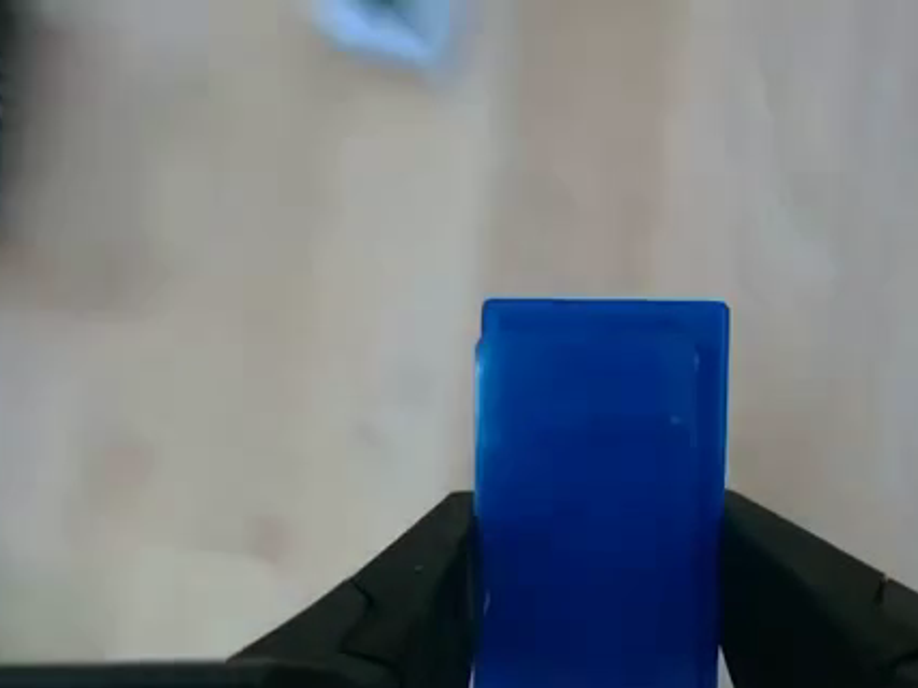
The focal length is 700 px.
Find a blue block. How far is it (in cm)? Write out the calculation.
Position in the image: (600, 373)
Edge pixels: (477, 521), (718, 522)
Span in pixels = √((718 − 477)² + (522 − 521)²) = 241 px
True span ≈ 3.2 cm
Distance from the camera = focal length × true span ÷ span in pixels = 700 × 3.2 ÷ 241 = 9.3 cm
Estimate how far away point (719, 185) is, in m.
0.18
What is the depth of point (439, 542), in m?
0.08
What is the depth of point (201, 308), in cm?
21.2
